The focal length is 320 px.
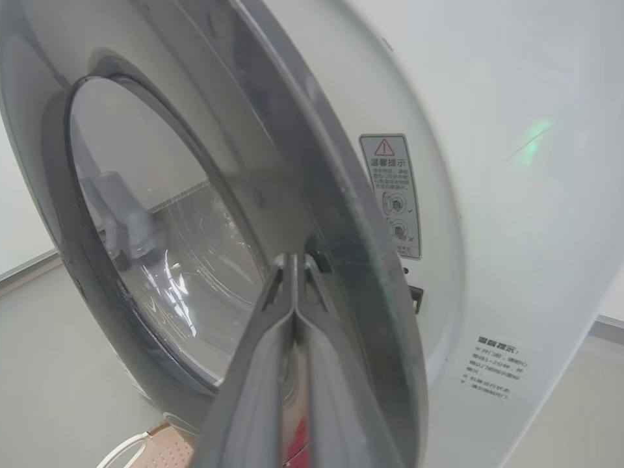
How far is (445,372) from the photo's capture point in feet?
0.641

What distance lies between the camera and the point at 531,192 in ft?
0.440

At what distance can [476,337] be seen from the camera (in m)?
0.175

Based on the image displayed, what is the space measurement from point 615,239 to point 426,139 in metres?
0.082

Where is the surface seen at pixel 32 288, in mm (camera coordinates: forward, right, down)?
(795, -767, 152)

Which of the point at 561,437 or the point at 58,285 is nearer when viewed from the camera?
the point at 561,437

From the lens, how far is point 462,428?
21.0 cm

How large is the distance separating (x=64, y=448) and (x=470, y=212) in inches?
26.18

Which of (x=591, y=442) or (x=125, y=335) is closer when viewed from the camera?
(x=125, y=335)

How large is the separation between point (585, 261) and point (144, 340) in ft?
1.124

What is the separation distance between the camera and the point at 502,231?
146 mm

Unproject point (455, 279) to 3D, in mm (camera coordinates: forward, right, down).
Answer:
(166, 70, 22)

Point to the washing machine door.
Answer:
(166, 260)

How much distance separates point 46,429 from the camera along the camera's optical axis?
1.590 ft

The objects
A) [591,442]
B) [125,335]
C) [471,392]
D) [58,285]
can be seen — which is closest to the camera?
[471,392]

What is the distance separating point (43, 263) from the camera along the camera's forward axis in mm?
850

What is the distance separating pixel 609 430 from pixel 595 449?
0.053 metres

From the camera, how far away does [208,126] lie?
106mm
